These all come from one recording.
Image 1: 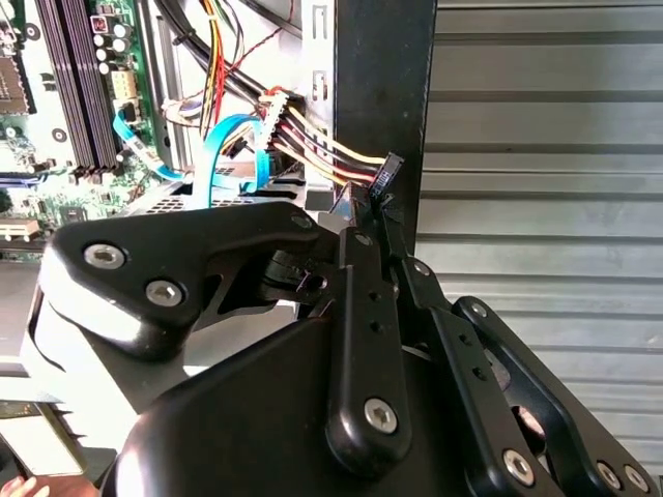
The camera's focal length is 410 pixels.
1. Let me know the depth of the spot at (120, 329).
Estimated at 2.6 in.
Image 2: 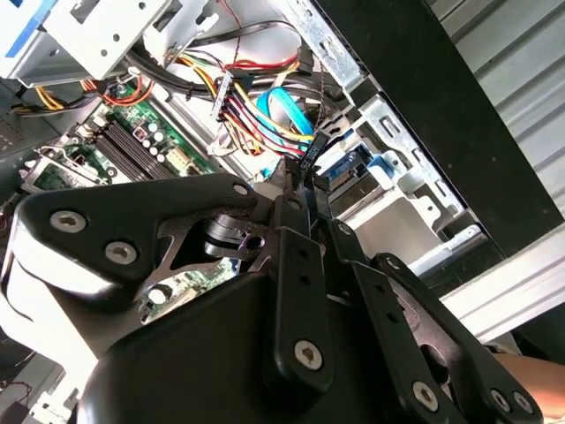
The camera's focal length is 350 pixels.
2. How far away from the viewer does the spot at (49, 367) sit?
The camera is 14.0 in from the spot at (49, 367).
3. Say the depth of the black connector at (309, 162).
About 6.7 in from the camera.
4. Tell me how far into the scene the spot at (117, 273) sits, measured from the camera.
Roughly 2.6 in.
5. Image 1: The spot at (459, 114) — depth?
Around 12.8 in.
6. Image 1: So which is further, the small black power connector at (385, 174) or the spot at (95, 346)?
The small black power connector at (385, 174), by depth.
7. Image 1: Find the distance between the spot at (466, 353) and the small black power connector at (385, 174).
Close to 3.1 in.
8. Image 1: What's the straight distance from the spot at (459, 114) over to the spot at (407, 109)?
I'd say 7.5 in.
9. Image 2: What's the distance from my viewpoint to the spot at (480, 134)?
The camera is 6.8 in from the spot at (480, 134).
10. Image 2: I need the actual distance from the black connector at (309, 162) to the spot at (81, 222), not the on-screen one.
Around 4.5 in.
